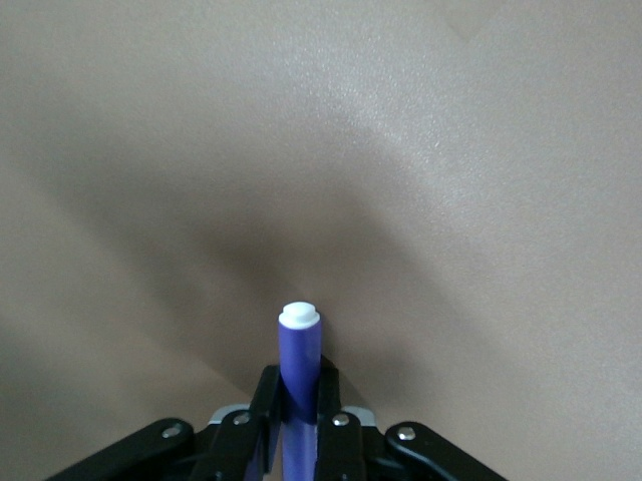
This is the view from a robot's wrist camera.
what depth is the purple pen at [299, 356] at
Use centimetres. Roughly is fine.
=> Its depth is about 14 cm.
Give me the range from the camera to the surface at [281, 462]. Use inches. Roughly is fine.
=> Estimated at 6 in.
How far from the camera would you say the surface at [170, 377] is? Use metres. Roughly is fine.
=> About 0.15 m from the camera.
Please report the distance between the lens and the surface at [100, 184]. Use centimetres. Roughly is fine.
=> It's roughly 14 cm from the lens.
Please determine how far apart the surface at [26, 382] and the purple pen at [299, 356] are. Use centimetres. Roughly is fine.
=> Roughly 11 cm.
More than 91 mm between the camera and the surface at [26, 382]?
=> Yes.
